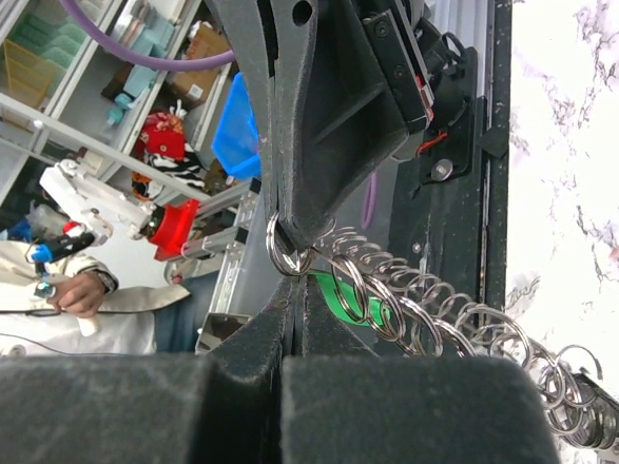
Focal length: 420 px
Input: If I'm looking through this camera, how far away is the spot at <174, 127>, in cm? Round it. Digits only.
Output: 207
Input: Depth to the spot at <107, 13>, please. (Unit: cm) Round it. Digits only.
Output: 202
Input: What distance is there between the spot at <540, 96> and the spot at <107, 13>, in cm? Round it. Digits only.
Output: 221
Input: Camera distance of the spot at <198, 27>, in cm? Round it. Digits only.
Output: 231
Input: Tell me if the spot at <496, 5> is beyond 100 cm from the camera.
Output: Nope
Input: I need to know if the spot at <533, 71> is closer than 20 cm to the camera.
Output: Nope
